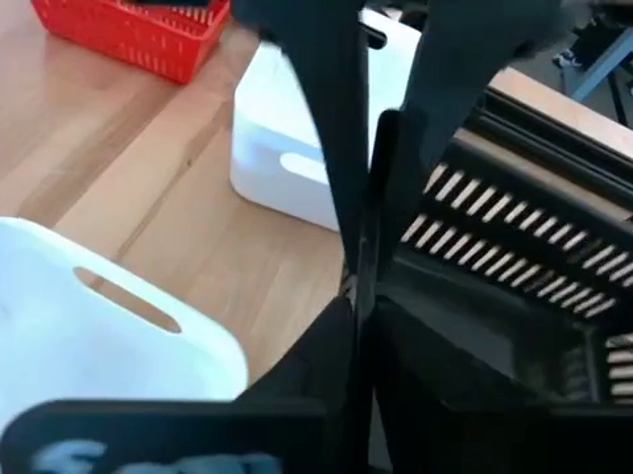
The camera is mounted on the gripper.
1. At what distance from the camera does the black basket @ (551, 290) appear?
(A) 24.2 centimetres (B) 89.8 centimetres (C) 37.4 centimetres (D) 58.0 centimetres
(A)
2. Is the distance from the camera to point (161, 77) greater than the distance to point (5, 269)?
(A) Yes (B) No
(A)
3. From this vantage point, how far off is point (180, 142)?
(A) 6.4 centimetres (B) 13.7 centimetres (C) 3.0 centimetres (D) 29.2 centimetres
(D)
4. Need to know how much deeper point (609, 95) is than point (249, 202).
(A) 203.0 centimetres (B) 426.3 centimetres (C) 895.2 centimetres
(A)
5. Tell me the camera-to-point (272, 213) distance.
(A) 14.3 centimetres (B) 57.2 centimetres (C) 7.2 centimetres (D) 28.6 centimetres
(D)
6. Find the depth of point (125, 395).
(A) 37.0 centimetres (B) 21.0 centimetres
(B)
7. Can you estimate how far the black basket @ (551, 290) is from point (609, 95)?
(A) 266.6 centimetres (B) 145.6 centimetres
(A)
